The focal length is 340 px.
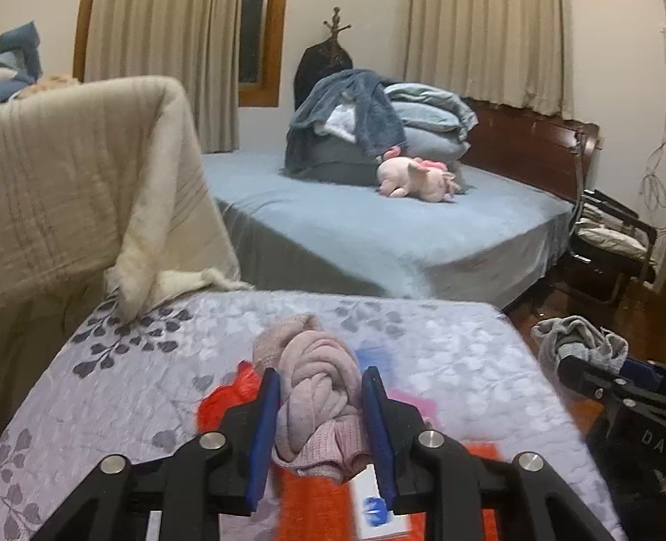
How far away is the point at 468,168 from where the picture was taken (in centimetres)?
217.3

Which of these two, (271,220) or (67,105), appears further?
(271,220)

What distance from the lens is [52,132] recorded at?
0.906 feet

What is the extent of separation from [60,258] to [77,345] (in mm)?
134

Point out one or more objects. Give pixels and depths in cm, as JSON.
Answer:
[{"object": "rolled pink sock", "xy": [315, 382], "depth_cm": 11.7}]

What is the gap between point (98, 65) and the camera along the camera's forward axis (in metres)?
1.459

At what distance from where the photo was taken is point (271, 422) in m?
0.094

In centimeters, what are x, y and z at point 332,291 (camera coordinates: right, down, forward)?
(-0.2, 4.6, 73.7)

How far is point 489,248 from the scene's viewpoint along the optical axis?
92.8 centimetres

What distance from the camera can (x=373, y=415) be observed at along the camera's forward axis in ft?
0.305

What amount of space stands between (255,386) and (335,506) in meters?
0.113

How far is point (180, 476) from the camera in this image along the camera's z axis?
6.0 centimetres

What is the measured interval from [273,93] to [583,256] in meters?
2.517

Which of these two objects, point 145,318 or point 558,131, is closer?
point 145,318

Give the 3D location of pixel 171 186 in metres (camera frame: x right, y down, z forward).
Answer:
(-0.199, -0.108, 0.376)

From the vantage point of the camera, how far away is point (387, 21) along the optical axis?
251.1 cm

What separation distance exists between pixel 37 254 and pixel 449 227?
940 mm

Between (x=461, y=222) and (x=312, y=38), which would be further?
(x=312, y=38)
